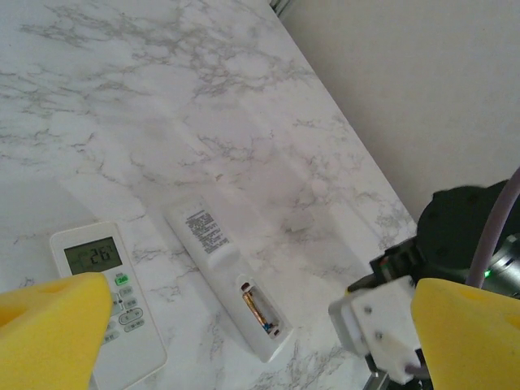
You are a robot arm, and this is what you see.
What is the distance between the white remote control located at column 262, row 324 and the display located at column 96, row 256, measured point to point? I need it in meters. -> 0.168 m
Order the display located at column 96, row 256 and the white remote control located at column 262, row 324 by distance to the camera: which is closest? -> the display
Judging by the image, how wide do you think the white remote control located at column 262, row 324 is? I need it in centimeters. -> 4.7 cm
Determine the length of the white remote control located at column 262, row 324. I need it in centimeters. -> 18.3 cm
